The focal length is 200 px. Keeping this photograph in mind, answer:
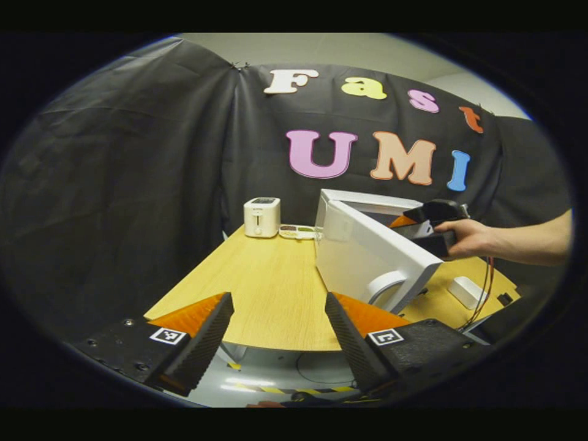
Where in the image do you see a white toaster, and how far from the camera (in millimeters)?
(262, 217), 692 millimeters

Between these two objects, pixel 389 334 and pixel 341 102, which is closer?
pixel 389 334

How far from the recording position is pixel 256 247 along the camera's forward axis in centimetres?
66.8

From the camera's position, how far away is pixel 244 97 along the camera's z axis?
72.2cm

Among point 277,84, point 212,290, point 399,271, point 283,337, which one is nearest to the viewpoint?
point 399,271

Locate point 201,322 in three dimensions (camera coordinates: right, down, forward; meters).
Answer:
(-0.050, 0.064, 0.085)

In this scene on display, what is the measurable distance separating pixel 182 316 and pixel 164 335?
3.1 centimetres

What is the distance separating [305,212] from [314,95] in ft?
2.050

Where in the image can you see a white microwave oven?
[367, 209]

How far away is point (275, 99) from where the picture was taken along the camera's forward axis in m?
0.725

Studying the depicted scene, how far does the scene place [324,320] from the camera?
0.329 metres

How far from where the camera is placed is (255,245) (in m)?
0.686

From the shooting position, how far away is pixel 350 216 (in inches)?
14.22

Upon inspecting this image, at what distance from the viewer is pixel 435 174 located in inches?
30.64

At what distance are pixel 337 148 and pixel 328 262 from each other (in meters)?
0.596

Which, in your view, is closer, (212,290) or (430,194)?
(212,290)

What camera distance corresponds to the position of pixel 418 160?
2.553 feet

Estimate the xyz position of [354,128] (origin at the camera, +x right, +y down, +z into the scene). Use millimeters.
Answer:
(278, -462, 758)

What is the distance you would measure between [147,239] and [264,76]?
932 mm

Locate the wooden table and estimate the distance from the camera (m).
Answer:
(268, 288), 0.426 m

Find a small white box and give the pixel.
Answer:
(467,291)
